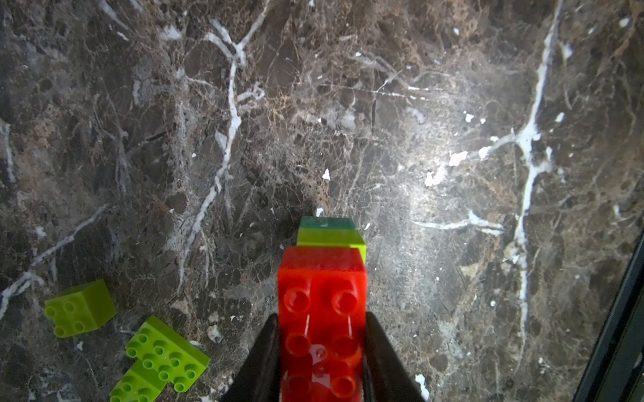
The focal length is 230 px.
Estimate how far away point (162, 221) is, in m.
0.182
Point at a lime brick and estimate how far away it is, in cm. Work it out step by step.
Position in the image: (79, 308)
Opposite edges: (70, 288), (88, 331)
Apparent size = √((88 - 70)² + (331 - 288)²) = 47 px
Physical size ≈ 3.5 cm
Depth = focal length · physical size / apparent size = 230 · 3.5 / 47 = 17.1 cm
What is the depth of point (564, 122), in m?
0.167
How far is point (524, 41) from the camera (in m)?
0.158
